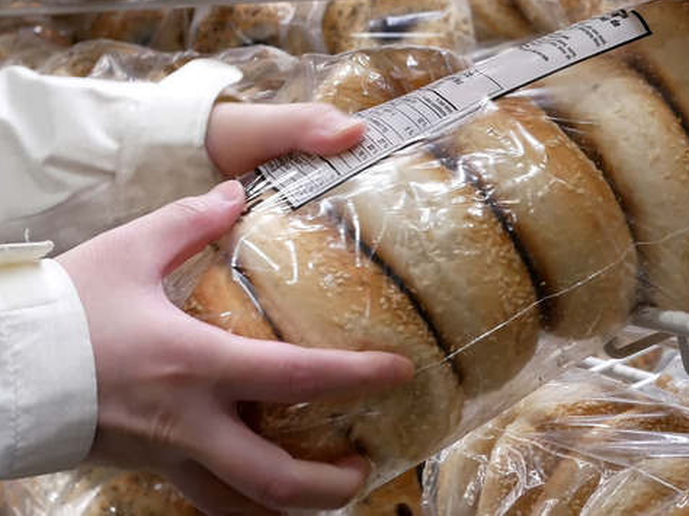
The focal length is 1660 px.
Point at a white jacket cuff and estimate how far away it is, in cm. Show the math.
Location: (32, 359)
Edge pixels: (12, 246), (53, 470)
Apparent size = √((53 - 12)² + (470 - 246)²) = 228 px
Real size ≈ 7.9 cm
Depth = focal length × real size / apparent size = 1660 × 7.9 / 228 = 57.5 cm
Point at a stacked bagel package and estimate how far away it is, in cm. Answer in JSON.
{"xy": [513, 224], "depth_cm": 59.4}
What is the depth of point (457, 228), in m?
0.583
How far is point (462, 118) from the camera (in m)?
0.611
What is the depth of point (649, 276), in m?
0.615
